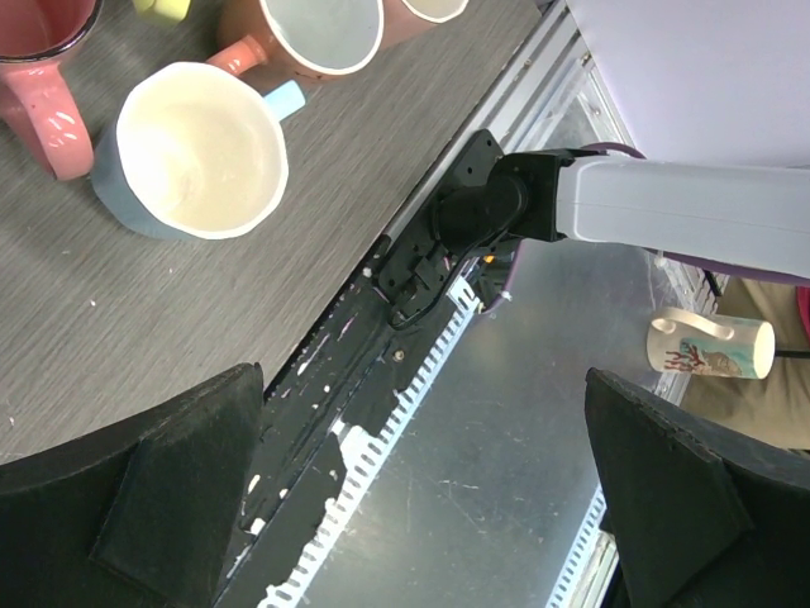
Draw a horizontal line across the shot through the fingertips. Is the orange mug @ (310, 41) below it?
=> no
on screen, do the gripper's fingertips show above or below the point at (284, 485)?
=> above
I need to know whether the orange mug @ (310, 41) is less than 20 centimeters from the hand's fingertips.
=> no
